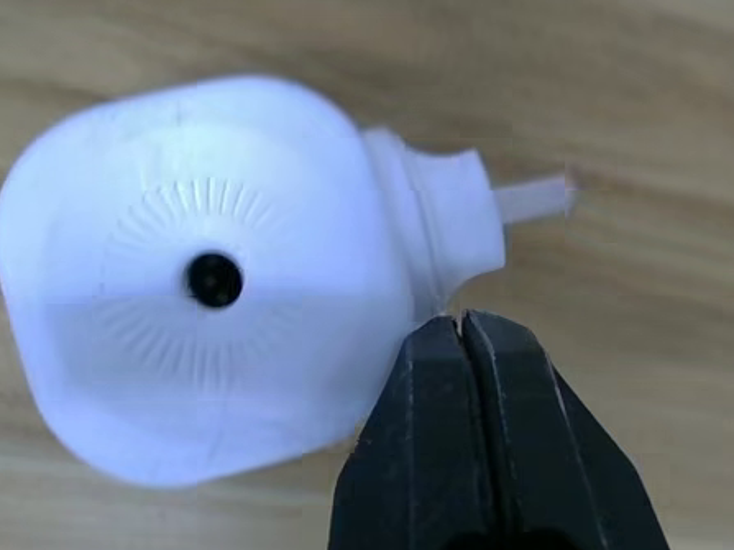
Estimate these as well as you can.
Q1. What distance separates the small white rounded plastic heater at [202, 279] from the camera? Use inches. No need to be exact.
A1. 4 inches

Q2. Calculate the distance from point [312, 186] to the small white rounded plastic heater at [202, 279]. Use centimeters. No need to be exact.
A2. 2 centimeters

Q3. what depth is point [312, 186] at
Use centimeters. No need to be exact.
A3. 9 centimeters

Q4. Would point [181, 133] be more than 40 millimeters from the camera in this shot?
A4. Yes

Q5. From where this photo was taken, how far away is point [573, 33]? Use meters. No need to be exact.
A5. 0.13 meters

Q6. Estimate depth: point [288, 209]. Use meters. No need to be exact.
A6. 0.09 meters

